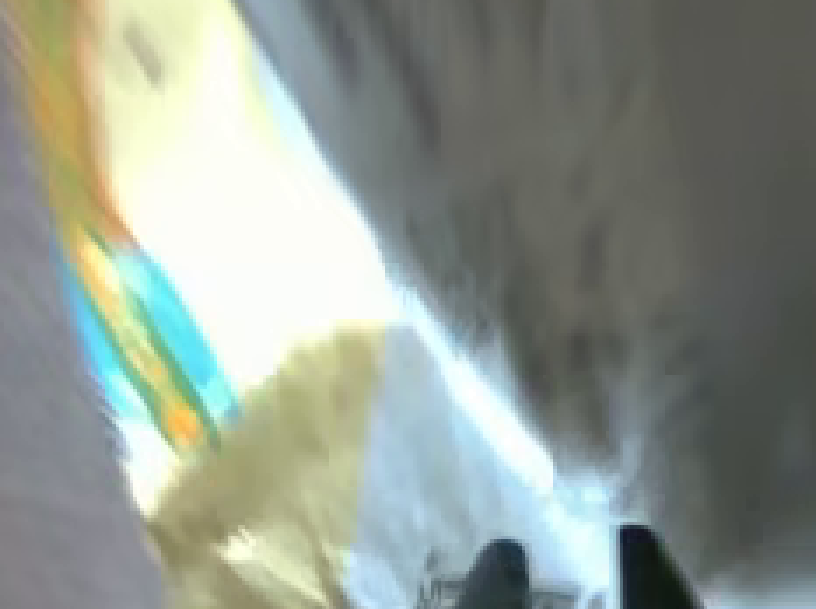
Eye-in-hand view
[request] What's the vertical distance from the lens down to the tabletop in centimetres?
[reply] 10.7
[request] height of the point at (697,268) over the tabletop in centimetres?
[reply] 0.0
